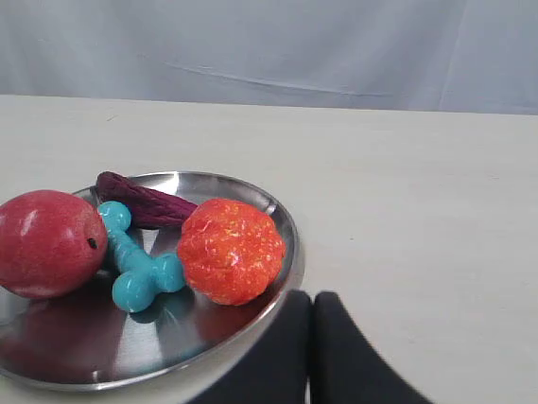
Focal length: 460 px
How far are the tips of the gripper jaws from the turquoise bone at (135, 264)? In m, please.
0.276

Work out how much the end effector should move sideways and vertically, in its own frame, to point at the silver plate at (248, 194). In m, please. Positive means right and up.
-0.052, -0.077

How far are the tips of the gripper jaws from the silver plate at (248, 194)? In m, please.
0.359

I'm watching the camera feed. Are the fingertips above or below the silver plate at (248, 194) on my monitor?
below

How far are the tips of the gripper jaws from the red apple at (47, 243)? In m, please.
0.265

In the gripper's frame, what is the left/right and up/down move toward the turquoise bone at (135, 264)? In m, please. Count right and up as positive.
-0.128, -0.094

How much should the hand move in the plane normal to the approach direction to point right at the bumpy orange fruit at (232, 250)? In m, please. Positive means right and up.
-0.049, -0.071

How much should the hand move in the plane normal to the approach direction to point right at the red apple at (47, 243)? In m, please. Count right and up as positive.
-0.172, -0.060

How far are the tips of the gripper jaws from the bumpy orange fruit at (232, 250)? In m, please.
0.220

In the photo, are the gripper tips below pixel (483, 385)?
no

